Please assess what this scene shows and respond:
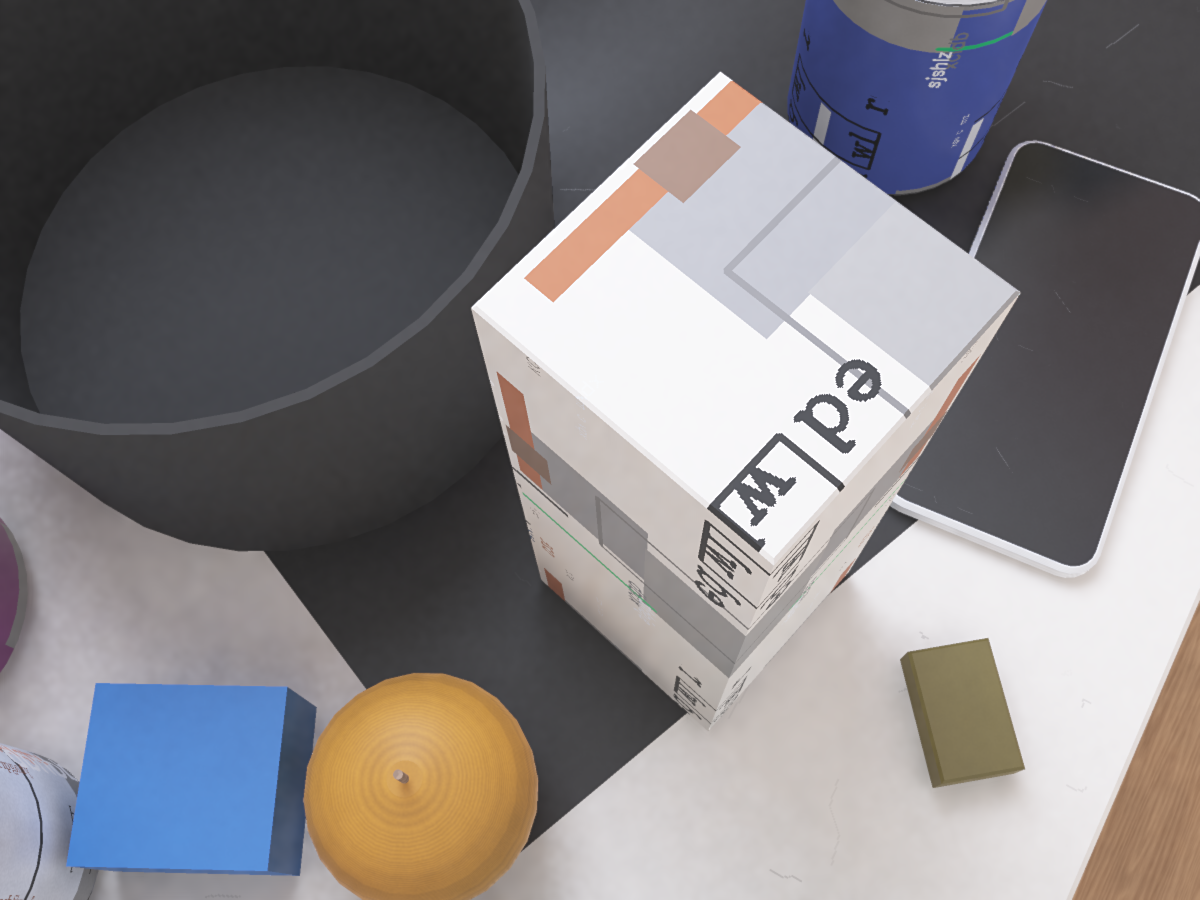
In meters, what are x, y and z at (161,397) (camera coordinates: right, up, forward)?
(-0.151, 0.018, 0.440)

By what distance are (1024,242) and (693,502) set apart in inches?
10.82

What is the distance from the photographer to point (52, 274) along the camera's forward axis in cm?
45.7

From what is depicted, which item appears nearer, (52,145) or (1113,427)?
(1113,427)

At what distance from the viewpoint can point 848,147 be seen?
443 mm

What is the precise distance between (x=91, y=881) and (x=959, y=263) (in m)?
0.310

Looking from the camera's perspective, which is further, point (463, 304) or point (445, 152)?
point (445, 152)

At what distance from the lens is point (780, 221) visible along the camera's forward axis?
23.7 centimetres

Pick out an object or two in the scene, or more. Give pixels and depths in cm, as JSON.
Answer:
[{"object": "box", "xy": [724, 386], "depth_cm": 22.6}]

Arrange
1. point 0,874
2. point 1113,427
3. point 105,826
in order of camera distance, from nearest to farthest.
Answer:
point 0,874
point 105,826
point 1113,427

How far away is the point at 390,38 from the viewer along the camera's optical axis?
18.13 inches

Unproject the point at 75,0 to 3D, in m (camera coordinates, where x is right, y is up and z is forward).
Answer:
(-0.174, 0.149, 0.423)

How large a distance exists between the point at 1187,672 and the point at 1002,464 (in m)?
0.827

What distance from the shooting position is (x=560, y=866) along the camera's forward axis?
387mm

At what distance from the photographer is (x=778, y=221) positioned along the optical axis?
23.7 cm

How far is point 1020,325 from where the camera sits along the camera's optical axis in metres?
0.437

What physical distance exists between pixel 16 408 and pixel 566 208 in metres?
0.214

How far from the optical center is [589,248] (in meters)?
0.236
